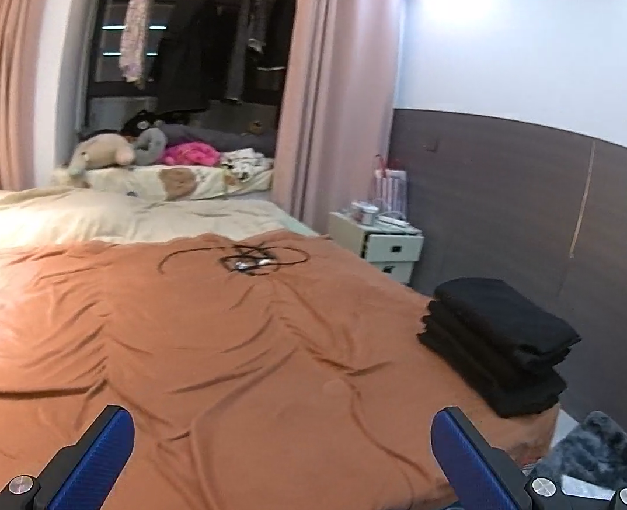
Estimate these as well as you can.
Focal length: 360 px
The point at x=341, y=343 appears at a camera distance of 68 centimetres.
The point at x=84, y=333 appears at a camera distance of 56 centimetres.
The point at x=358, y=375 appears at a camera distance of 59 centimetres.
